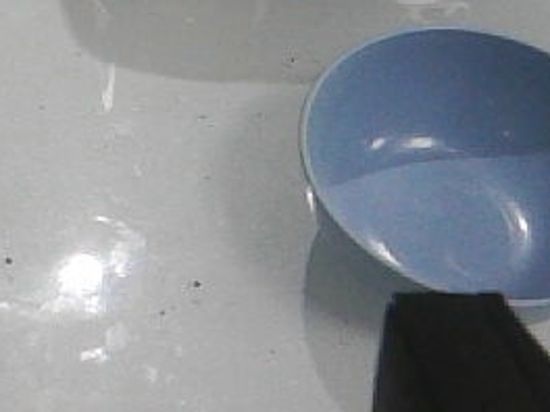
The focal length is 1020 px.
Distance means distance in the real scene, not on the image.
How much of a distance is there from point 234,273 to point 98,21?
6.14 inches

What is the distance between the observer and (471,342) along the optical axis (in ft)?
0.343

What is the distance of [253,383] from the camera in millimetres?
397

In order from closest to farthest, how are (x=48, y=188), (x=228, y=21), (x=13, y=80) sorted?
1. (x=48, y=188)
2. (x=13, y=80)
3. (x=228, y=21)

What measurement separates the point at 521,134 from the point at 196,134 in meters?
0.140

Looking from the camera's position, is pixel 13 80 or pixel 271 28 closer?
pixel 13 80

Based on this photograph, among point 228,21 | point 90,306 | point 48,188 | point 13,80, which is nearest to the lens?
point 90,306

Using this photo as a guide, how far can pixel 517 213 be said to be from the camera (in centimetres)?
45.0

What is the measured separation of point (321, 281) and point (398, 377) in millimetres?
320

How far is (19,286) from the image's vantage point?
1.337 ft

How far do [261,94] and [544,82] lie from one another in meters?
0.124

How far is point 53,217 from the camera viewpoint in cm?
42.8

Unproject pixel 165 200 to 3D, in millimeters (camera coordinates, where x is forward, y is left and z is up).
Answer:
(440, 47, 2)

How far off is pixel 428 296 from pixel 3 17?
0.422 metres

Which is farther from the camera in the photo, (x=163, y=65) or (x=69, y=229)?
(x=163, y=65)

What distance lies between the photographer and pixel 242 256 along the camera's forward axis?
429mm

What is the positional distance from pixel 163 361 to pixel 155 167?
9.3 cm

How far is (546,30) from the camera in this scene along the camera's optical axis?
0.526 m

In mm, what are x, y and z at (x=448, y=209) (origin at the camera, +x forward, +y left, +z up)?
(449, -73, -1)

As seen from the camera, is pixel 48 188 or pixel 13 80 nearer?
pixel 48 188

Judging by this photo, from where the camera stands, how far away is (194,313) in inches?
16.18

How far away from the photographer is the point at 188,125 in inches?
18.31

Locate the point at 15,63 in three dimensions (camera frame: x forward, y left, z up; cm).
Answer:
(47.6, 12.4, 6.8)
